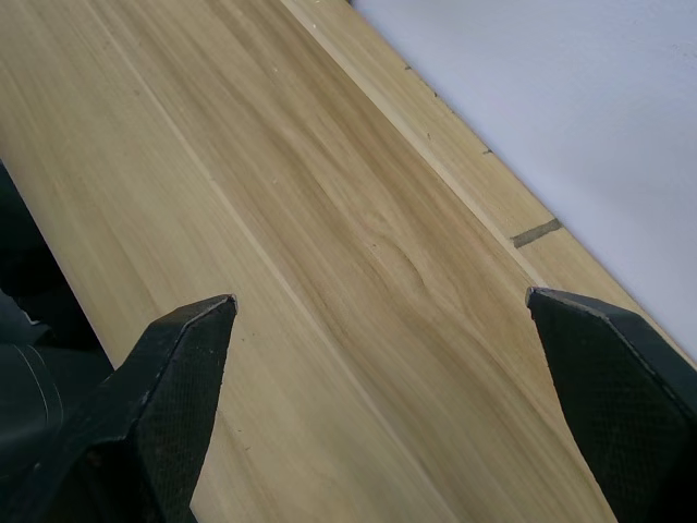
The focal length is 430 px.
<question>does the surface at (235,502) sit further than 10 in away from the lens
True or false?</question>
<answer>false</answer>
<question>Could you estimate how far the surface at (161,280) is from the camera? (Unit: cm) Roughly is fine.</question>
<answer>Close to 23 cm.</answer>
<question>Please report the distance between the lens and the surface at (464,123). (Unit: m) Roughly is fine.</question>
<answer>Approximately 0.32 m.</answer>
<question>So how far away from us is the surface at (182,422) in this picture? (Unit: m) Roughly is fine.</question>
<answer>The camera is 0.07 m from the surface at (182,422).</answer>
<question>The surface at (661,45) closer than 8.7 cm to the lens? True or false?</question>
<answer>false</answer>
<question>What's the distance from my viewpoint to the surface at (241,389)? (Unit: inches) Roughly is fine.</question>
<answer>It's about 9 in away.</answer>
